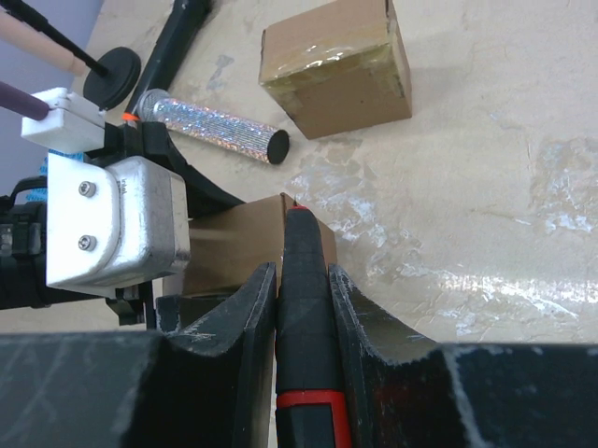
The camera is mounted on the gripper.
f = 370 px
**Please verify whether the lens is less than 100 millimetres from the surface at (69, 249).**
No.

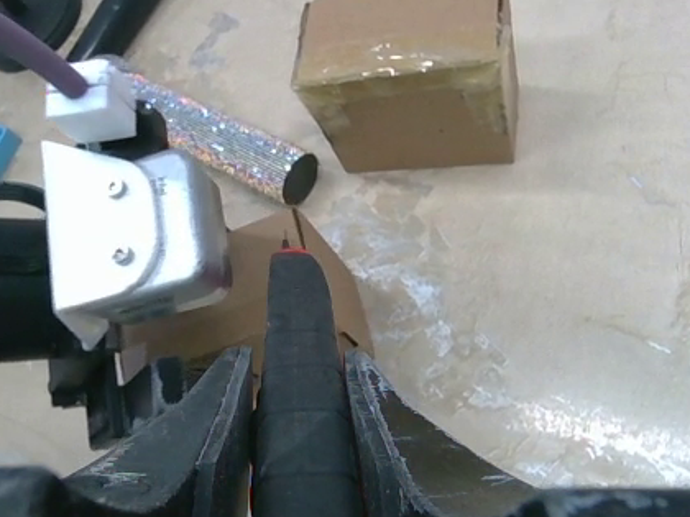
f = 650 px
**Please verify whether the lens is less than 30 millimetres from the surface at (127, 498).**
No.

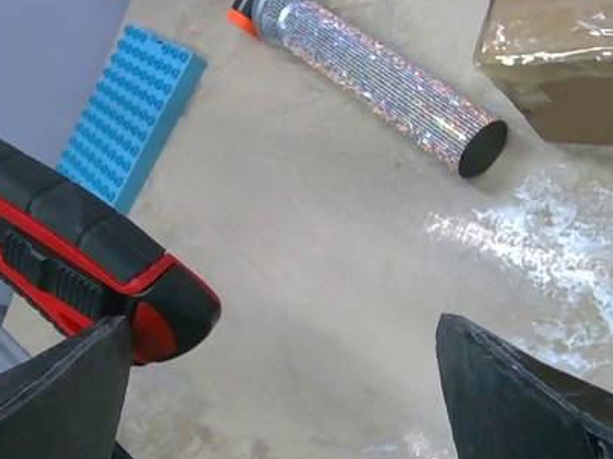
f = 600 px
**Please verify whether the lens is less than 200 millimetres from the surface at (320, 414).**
No.

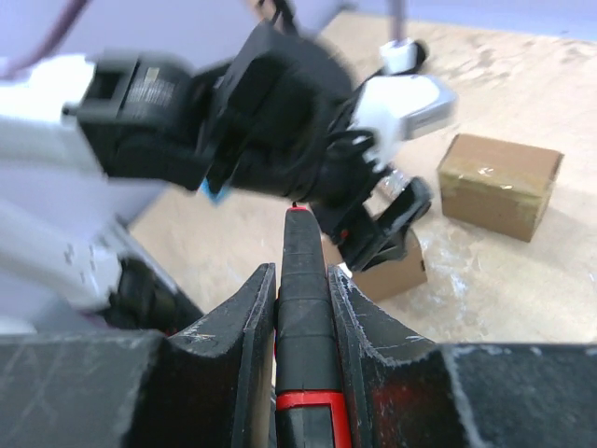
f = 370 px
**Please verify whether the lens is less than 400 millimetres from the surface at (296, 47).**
Yes.

